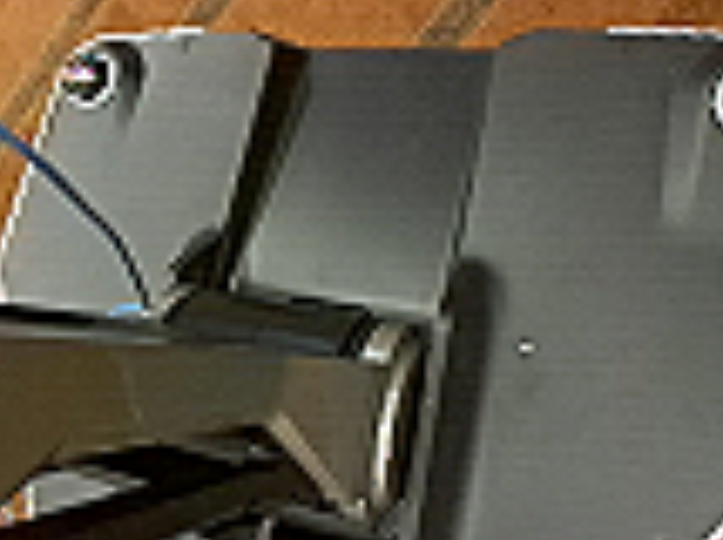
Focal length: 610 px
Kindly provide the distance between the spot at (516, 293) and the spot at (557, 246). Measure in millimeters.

42

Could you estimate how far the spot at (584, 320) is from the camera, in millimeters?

392

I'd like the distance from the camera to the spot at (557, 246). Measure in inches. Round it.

16

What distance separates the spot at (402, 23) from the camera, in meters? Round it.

0.77

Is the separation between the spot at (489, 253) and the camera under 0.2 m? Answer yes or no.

no

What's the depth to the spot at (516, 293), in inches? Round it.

16

